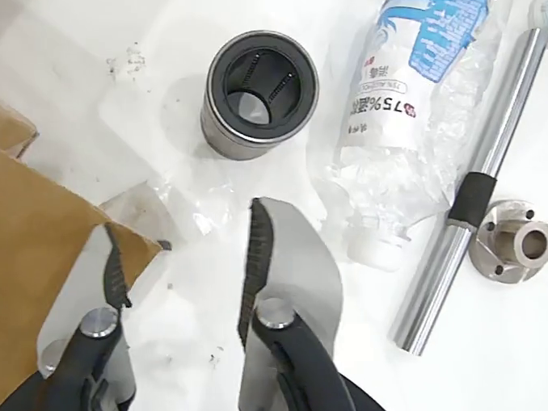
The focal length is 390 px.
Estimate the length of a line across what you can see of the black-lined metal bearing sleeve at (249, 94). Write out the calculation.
Actual size ≈ 5.2 cm
Edges: (205, 88), (315, 105)
Size in pixels = √((315 − 205)² + (105 − 88)²) = 111 px
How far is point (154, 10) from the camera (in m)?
0.242
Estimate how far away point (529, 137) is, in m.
0.261
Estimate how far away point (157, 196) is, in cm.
24.8
